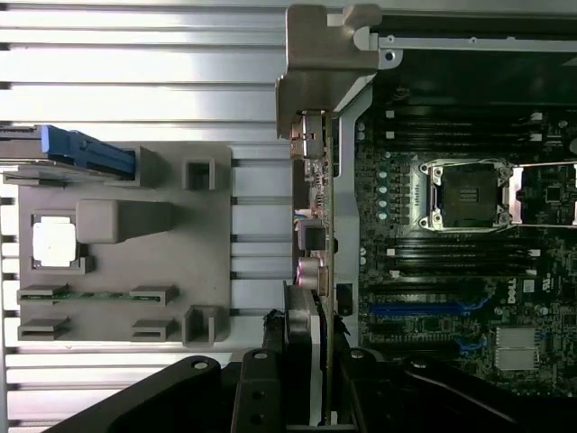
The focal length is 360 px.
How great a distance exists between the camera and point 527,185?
0.364 meters

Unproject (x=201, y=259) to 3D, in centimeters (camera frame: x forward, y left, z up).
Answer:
(37.1, 9.0, -4.0)

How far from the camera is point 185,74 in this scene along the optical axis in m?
0.369

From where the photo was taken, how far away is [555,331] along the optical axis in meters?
0.370

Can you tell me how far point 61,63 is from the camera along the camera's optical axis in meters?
0.367

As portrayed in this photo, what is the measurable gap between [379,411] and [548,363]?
1.332ft

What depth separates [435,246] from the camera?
0.362 m

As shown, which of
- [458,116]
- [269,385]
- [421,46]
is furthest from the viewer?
[458,116]

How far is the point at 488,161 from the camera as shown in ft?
1.178

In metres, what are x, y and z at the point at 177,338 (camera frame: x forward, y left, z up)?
(0.368, 0.115, -0.123)

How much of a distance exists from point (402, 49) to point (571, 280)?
0.325m

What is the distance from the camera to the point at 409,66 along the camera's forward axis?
9.45 inches

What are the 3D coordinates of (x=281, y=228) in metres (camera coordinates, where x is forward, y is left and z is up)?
(0.377, 0.006, -0.009)

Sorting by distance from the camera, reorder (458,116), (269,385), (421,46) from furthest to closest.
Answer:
(458,116) > (421,46) > (269,385)

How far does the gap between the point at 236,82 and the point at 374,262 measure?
0.772ft

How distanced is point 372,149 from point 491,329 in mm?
226

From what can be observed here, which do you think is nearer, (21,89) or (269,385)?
(269,385)

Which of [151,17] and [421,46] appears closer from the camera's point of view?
[421,46]

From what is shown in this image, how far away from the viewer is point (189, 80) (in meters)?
0.369

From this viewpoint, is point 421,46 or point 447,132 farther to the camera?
point 447,132

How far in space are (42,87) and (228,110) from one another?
0.196 meters

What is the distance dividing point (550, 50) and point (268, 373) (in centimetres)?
24.8

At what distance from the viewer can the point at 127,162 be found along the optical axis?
1.034 ft
